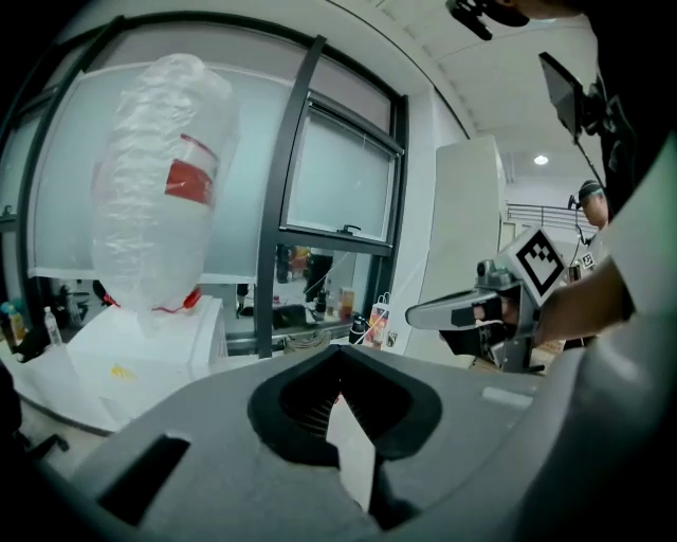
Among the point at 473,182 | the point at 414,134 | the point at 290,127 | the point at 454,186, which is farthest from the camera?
the point at 414,134

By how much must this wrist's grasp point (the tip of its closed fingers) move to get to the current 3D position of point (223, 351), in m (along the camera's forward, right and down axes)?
(0.224, -0.304, 0.163)

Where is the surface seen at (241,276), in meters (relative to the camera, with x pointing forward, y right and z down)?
(0.755, -0.500, 0.042)

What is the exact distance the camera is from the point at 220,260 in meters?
0.685

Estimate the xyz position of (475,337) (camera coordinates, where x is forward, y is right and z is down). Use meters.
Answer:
(0.156, 0.175, 0.087)

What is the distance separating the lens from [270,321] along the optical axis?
778 millimetres

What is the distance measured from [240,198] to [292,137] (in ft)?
1.325

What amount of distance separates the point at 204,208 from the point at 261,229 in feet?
1.480

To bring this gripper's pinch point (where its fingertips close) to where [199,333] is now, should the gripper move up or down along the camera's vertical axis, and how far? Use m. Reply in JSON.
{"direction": "down", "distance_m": 0.066}

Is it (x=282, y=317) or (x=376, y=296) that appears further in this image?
(x=376, y=296)

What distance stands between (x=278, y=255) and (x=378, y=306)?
0.743m

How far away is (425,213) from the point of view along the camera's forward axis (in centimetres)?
102.1

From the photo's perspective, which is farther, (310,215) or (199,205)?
(310,215)

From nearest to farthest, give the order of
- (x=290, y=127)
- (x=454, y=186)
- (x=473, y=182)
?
(x=290, y=127) < (x=473, y=182) < (x=454, y=186)

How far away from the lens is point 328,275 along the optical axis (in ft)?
3.824

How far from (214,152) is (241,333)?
970 mm

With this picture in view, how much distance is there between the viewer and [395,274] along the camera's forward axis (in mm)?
1232

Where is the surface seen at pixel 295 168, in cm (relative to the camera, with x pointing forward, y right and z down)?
(77.2, -23.1, -54.6)

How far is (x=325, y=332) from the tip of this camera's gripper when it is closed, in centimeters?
82.9

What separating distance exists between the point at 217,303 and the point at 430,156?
4.950 feet

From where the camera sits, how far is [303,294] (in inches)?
42.73

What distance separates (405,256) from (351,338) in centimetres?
71.3

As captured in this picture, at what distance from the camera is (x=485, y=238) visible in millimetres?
696

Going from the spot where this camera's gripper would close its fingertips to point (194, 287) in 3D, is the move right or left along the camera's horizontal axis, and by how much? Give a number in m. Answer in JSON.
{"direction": "left", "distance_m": 0.323}

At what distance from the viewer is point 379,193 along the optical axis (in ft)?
3.747

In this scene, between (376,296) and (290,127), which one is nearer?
(290,127)

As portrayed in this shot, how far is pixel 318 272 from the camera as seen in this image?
3.649ft
